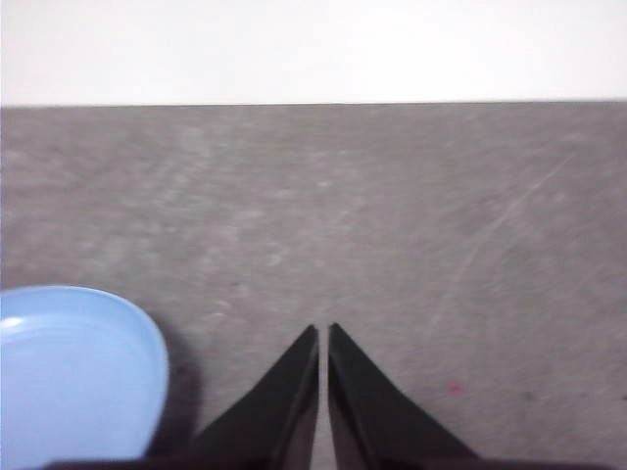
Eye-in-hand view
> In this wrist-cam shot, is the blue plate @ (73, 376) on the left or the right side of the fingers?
Left
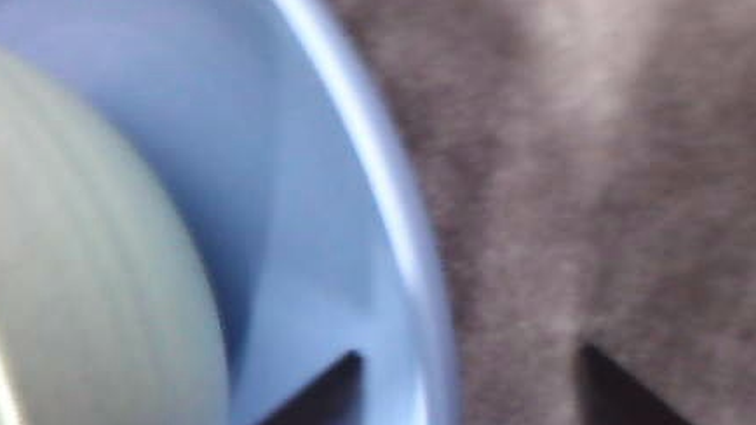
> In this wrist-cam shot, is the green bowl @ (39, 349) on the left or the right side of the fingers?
Left
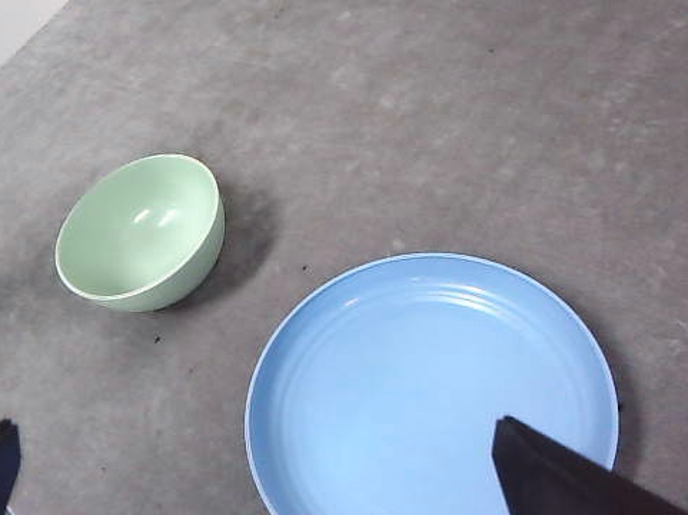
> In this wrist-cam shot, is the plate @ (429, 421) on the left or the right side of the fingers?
Right
